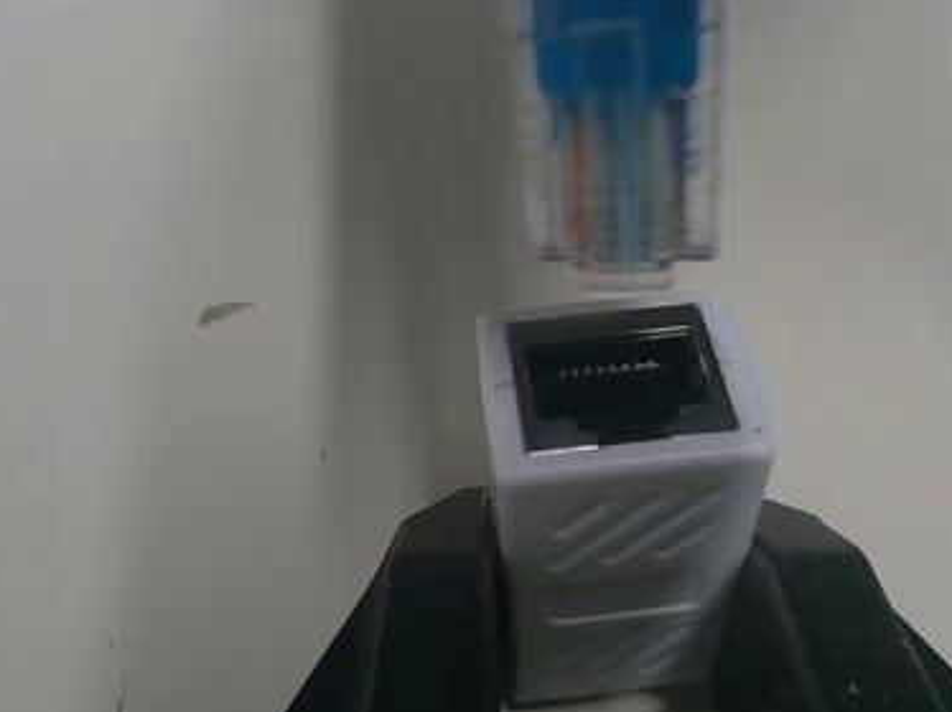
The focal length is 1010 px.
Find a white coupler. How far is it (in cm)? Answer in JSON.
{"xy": [624, 481], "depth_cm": 7.4}
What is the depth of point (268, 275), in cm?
12.4
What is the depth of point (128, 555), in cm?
10.5
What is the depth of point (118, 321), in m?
0.121
